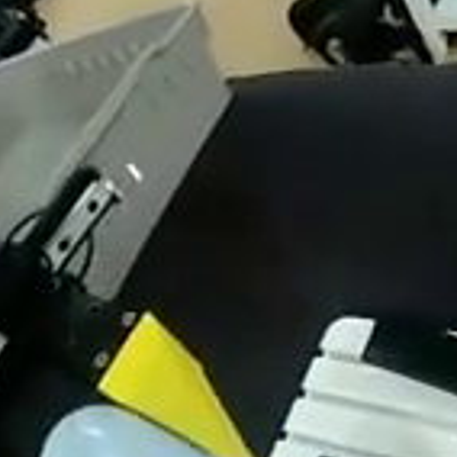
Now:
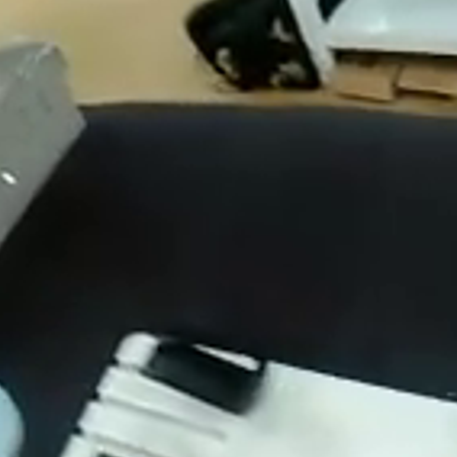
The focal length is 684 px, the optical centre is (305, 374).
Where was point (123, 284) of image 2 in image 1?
[310, 268]
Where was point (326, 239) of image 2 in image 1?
out of view
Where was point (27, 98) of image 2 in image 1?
[167, 72]
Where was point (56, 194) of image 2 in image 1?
[213, 173]
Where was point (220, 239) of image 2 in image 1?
[422, 208]
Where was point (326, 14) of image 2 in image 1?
out of view
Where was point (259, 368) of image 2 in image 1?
out of view
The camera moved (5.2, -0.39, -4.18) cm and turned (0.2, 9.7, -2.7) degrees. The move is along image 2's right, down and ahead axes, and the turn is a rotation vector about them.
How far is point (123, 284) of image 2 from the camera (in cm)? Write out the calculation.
Same point in image 1: (310, 268)
Lens distortion: too large to triangulate
Depth ≈ 37.1 cm
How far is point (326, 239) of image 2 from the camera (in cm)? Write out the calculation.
Same point in image 1: out of view, so can't triangulate
Depth ≈ 34.6 cm
